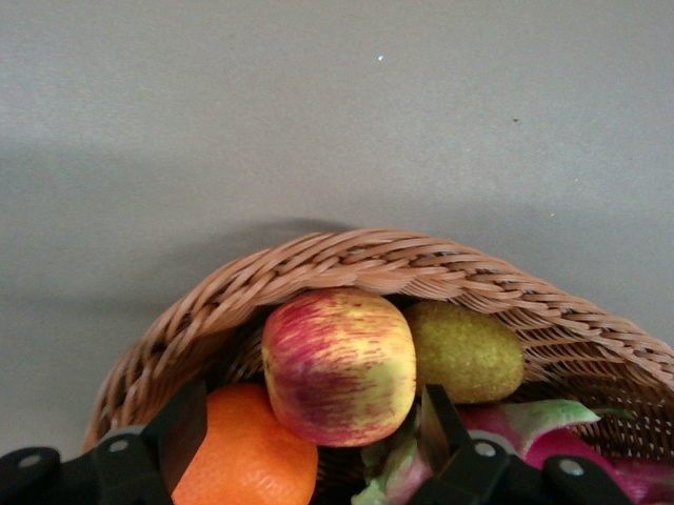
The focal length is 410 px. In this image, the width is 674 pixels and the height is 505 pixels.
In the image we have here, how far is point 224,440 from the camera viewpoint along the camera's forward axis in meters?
0.168

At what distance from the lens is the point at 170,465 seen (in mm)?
120

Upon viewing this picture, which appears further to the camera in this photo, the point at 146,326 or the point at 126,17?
the point at 146,326

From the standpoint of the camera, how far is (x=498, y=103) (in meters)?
0.222

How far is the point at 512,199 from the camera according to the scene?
0.236 metres

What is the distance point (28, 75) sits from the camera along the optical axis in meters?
0.189

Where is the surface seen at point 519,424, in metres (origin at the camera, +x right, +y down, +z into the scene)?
(0.078, 0.073, 0.177)

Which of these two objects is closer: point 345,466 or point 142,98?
point 142,98

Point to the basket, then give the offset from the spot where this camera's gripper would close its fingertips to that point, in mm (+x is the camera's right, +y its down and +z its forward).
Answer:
[358, 257], offset (18, -62, 4)

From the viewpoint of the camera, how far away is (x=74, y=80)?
0.629 feet

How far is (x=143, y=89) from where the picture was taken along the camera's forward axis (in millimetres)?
197

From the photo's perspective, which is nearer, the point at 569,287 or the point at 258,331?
the point at 258,331

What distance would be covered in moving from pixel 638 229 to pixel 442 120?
0.147m

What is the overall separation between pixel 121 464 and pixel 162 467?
0.75 inches

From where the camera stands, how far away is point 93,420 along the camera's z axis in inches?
6.32

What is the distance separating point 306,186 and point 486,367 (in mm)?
126

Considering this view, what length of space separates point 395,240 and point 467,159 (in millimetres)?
88

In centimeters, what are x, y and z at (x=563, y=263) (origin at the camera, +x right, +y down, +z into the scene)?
(13.8, 0.4, 25.0)

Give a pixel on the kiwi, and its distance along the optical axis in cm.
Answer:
(463, 354), 18.6 cm

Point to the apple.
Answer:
[337, 365]
